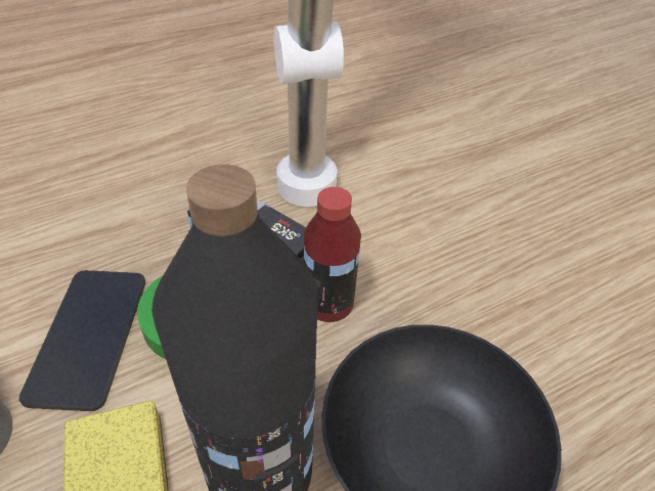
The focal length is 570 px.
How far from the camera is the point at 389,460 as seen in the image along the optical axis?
477 mm

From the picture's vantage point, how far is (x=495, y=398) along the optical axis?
0.502m

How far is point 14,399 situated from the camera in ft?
1.668

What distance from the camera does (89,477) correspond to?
43.4 centimetres

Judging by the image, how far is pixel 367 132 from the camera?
0.805 m

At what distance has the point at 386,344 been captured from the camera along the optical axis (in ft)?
1.684

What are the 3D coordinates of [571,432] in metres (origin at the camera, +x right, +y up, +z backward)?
(0.218, -0.167, -0.504)

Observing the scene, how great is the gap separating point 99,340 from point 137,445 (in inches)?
5.25

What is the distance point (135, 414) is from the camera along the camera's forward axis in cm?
47.0

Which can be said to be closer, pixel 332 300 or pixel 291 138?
pixel 332 300

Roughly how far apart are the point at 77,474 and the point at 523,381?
370 millimetres

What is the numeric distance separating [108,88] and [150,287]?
1.425 ft

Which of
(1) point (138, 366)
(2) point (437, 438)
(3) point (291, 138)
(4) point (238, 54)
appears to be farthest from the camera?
(4) point (238, 54)

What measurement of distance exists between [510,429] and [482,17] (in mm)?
841

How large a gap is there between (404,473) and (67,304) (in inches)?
14.45

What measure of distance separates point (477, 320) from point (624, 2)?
0.909 m

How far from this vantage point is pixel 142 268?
0.618 meters

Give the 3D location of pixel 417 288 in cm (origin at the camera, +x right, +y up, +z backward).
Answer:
(9.7, -4.7, -61.1)

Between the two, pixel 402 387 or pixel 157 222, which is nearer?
pixel 402 387

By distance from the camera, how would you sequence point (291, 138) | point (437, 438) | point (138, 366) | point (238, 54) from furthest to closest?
point (238, 54) > point (291, 138) > point (138, 366) > point (437, 438)

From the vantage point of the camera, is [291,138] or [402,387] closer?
[402,387]

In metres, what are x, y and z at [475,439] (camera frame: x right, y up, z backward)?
(0.129, -0.169, -0.492)

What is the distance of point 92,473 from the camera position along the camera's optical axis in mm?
436
